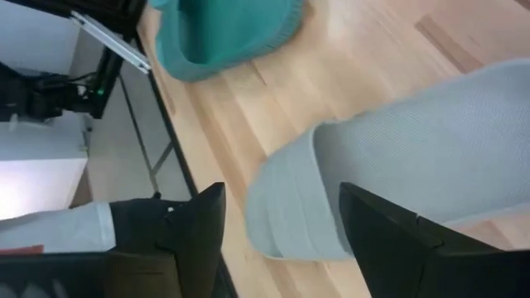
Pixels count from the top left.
Input: If the goal is to move the gripper toward the teal slide @ (216, 32), is the correct sideways direction left or right?
Output: Left.
Input: For the pale grey slide @ (433, 151) to reach the location of the teal slide @ (216, 32), what distances along the camera's left/right, up/down and forward/back are needed? Round it.
Output: 7 in left, 5 in up, 6 in forward.
